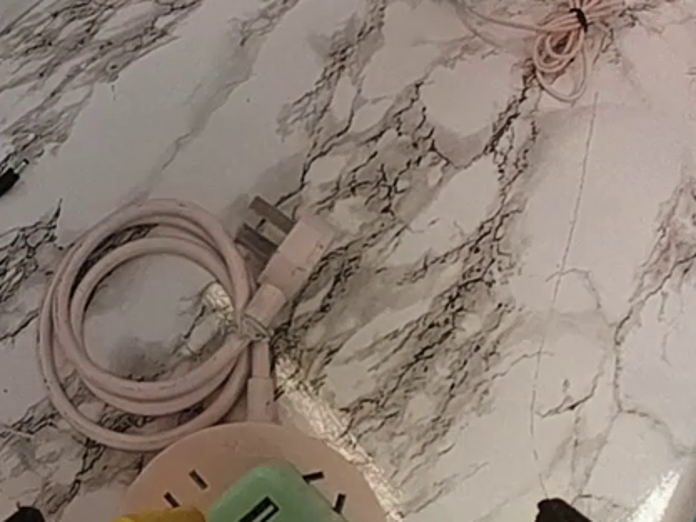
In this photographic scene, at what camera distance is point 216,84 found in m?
0.287

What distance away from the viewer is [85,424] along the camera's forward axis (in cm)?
21.3

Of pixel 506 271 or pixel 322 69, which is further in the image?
pixel 322 69

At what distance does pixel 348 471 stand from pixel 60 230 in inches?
7.11

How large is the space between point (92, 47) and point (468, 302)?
0.260m

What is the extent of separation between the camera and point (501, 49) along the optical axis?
29.7 cm

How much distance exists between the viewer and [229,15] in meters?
0.307

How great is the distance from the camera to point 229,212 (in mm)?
258

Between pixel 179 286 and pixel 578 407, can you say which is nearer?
pixel 578 407

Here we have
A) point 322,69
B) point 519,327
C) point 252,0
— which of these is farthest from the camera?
point 252,0

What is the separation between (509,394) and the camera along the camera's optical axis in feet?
0.741

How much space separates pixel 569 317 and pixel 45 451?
0.239 m

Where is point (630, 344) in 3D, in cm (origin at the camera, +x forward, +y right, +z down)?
(23.3, 12.8, 3.8)

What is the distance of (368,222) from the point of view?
255 millimetres

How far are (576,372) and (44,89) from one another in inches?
12.67

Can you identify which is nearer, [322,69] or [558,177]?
[558,177]

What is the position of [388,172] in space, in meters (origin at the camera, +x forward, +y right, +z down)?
(0.265, 0.019, -0.042)

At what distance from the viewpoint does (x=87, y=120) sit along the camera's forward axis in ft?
0.916

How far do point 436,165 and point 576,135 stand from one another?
0.263ft

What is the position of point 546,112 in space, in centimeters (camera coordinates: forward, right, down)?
(28.0, 10.6, -7.7)

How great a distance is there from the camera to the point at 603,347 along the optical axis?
0.233 m

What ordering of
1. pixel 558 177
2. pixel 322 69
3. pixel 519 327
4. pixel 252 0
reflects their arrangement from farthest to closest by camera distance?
pixel 252 0 > pixel 322 69 > pixel 558 177 > pixel 519 327

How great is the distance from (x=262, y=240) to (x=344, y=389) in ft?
0.248
